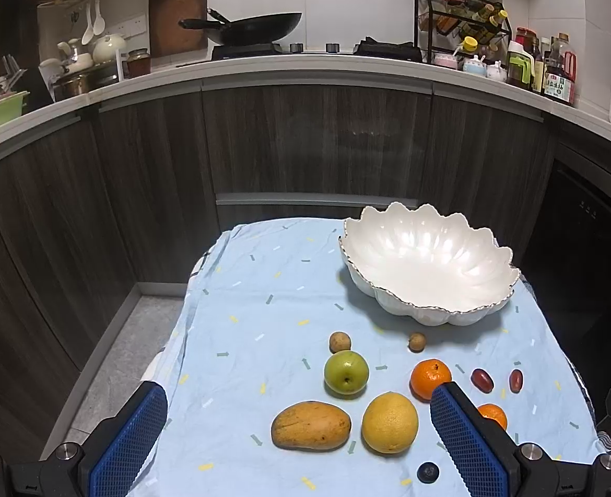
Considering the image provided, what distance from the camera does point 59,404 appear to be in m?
0.622

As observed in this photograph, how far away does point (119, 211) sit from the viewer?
3.095 feet

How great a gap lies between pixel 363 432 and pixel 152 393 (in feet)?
0.767

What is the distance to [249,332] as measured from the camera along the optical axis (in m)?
0.398

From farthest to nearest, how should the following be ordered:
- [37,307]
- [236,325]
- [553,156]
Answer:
[553,156] → [37,307] → [236,325]

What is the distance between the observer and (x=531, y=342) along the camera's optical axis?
1.195 ft

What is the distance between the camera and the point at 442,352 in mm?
368

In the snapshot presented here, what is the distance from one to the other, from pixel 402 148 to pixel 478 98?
26.3 centimetres

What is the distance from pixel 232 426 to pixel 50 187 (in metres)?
0.775

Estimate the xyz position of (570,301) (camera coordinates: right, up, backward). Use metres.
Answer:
(0.713, -0.109, -0.638)

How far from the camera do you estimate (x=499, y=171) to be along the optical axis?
794 millimetres

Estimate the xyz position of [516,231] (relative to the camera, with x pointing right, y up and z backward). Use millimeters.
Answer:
(686, 79, -886)

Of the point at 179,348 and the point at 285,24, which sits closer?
the point at 179,348

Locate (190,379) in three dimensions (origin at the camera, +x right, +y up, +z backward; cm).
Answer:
(-13.2, -14.8, -33.0)

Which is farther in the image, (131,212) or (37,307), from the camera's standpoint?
(131,212)

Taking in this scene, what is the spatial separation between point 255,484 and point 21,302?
27.99 inches

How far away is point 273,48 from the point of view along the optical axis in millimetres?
842

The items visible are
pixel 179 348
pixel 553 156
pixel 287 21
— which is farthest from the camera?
pixel 287 21

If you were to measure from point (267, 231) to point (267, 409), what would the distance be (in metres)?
0.369

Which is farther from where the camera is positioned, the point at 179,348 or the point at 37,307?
the point at 37,307

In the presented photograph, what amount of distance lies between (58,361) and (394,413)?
87.2 centimetres

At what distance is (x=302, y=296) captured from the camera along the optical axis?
1.504ft

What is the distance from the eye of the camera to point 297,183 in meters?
0.877
